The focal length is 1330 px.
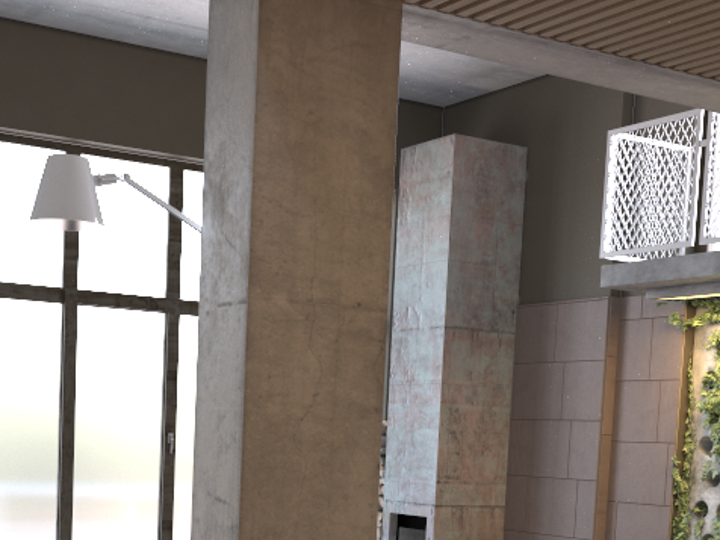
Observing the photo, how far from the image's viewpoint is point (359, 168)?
14.5ft

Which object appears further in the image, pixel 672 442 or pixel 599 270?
pixel 599 270

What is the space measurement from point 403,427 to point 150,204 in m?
3.00

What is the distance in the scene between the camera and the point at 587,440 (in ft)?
37.2

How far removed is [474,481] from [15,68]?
5216mm

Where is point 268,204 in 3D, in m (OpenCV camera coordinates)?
(-0.28, -0.19, 4.23)

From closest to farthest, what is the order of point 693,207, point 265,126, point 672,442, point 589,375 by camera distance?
point 265,126 → point 693,207 → point 672,442 → point 589,375

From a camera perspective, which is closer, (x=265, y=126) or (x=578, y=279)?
(x=265, y=126)

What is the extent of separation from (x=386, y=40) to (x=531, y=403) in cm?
782

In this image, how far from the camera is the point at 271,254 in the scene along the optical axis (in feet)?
13.8

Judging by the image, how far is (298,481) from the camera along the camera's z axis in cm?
421

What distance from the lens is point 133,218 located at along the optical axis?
470 inches

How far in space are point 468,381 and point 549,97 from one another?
2.55 metres

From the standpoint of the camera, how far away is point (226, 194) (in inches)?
171

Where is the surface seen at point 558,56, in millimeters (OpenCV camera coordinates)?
(707, -738, 5114)

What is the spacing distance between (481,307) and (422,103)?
7.89 ft

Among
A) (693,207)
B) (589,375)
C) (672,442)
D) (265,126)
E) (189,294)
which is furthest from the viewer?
(189,294)

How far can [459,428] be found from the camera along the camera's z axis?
11.9m

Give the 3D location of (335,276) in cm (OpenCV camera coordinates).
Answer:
(-8, 2, 435)

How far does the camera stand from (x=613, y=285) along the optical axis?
405 inches

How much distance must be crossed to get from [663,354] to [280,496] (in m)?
7.28

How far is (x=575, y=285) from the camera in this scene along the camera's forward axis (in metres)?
11.7
